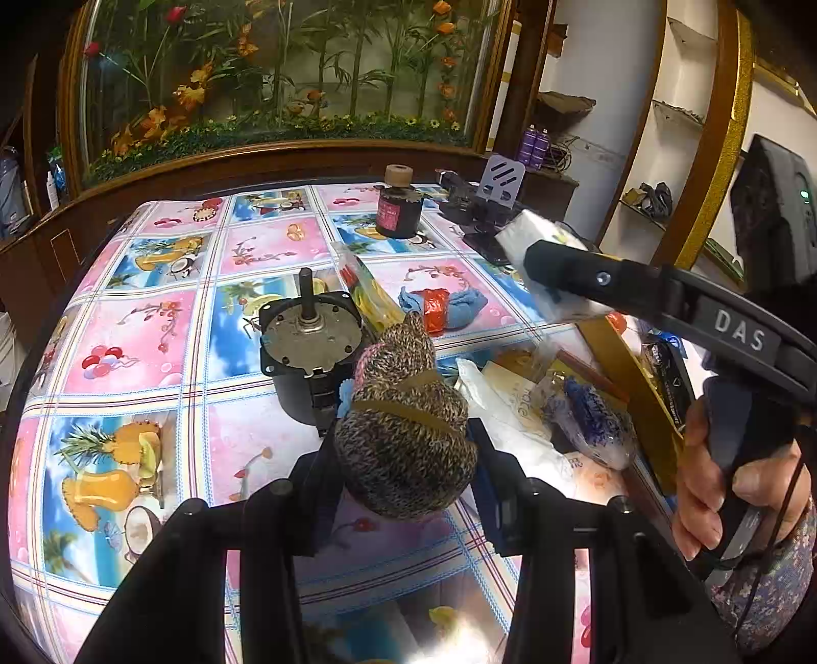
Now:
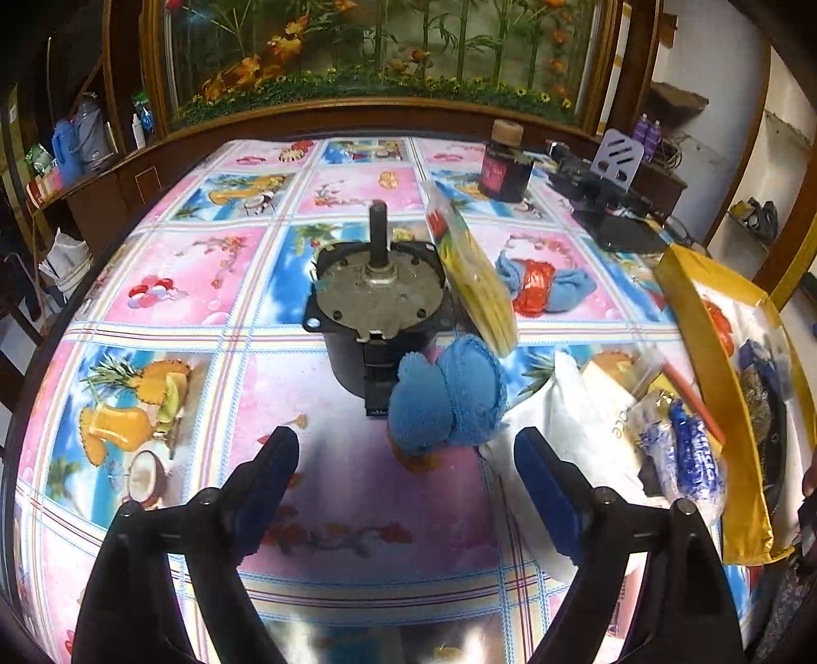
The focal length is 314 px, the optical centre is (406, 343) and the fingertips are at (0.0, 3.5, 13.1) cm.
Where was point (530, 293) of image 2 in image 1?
[430, 318]
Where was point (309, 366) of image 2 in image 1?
[262, 408]
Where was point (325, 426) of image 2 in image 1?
[286, 453]
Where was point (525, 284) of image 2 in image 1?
[425, 311]
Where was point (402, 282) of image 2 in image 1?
[328, 327]
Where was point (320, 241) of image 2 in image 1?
[247, 298]
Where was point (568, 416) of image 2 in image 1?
[478, 407]
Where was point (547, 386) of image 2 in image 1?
[456, 387]
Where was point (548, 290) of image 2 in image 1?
[445, 312]
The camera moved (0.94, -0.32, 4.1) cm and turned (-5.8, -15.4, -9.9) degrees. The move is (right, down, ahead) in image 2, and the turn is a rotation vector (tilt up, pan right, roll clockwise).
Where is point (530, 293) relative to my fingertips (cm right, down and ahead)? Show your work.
Same point in image 1: (430, 318)
Lens distortion: small
Without the rotation = (430, 318) rotated by (5.8, 15.4, 9.9) degrees = (527, 296)
Shift in x = 527 - 530 = -3 px, too small to triangulate
Estimated depth ≈ 19.2 cm
Right of the camera ≈ 8.1 cm
Down from the camera ≈ -3.2 cm
From the fingertips = (right, down, depth) - fingertips = (8.1, -3.2, 19.2) - (0.0, 3.5, 13.1) = (8.1, -6.7, 6.1) cm
Is that point where the fingertips would close? no
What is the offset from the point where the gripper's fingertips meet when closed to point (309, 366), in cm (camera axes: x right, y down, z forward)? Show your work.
Same point in image 1: (262, 408)
Lens distortion: too large to triangulate
Estimated depth ≈ 17.4 cm
Right of the camera ≈ -5.6 cm
Down from the camera ≈ 1.3 cm
From the fingertips = (right, down, depth) - fingertips = (-5.6, 1.3, 17.4) - (0.0, 3.5, 13.1) = (-5.6, -2.2, 4.3) cm
Is that point where the fingertips would close? no
